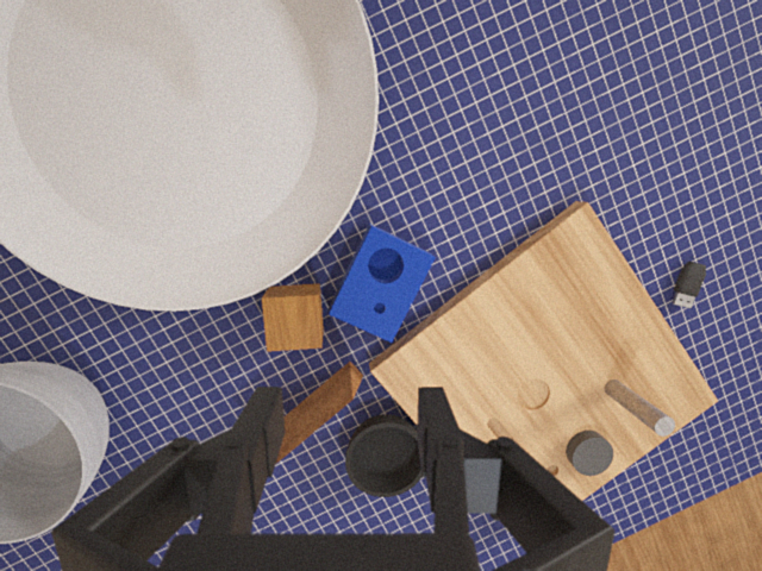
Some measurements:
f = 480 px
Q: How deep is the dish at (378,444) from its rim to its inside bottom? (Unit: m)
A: 0.018
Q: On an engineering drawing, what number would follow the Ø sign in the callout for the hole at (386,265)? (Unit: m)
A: 0.024
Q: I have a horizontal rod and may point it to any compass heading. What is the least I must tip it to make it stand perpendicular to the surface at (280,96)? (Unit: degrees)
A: 90
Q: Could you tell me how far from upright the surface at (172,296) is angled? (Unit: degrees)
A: 55
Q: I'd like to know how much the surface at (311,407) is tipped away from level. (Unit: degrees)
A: 90
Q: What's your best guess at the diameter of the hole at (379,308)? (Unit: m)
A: 0.008
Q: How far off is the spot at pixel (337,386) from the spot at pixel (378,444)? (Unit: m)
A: 0.068
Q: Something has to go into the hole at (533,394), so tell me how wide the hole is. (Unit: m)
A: 0.025
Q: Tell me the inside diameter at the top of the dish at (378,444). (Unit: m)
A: 0.053
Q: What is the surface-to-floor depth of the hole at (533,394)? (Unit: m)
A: 0.003
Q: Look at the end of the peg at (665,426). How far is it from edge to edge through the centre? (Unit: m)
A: 0.013
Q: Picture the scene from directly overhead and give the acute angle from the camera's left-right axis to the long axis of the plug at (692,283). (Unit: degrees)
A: 75
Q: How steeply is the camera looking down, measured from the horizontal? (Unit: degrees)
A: 77
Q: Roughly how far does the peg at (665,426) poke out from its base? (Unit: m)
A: 0.057
